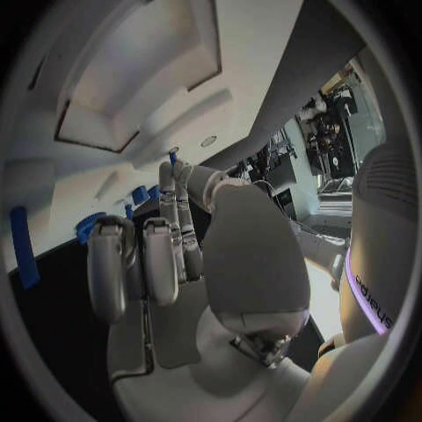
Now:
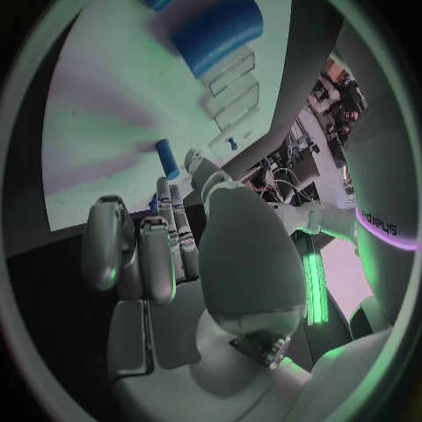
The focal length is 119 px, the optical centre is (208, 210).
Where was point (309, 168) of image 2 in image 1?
[287, 174]
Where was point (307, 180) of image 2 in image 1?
[283, 186]
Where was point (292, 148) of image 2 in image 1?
[271, 151]
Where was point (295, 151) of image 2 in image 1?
[274, 155]
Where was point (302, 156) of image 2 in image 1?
[281, 160]
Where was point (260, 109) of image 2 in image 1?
[235, 97]
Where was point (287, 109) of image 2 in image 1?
[279, 109]
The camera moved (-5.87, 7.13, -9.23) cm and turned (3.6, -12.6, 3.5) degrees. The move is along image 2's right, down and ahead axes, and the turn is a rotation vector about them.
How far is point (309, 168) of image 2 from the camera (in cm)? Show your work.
In image 1: (287, 174)
Lens distortion: too large to triangulate
Depth ≈ 115.5 cm
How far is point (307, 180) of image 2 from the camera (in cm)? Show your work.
In image 1: (283, 186)
Lens distortion: too large to triangulate
Depth ≈ 119.7 cm
